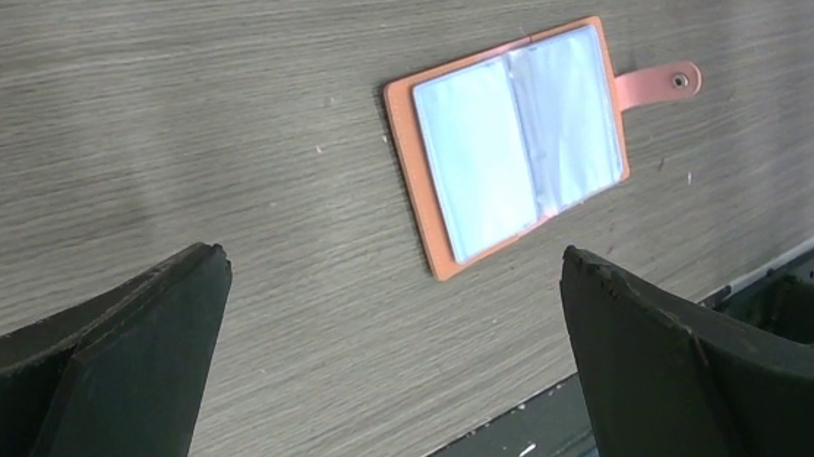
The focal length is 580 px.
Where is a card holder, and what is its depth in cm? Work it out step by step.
Location: (510, 134)
Edge pixels: (522, 40), (576, 203)
Size in pixels = √((576 - 522)² + (203 - 40)²) = 172 px
True size ≈ 9.8 cm
Depth = focal length × true size / size in pixels = 580 × 9.8 / 172 = 33.0 cm
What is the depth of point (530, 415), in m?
0.347
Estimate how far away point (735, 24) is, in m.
0.422
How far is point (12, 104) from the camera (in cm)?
20.0
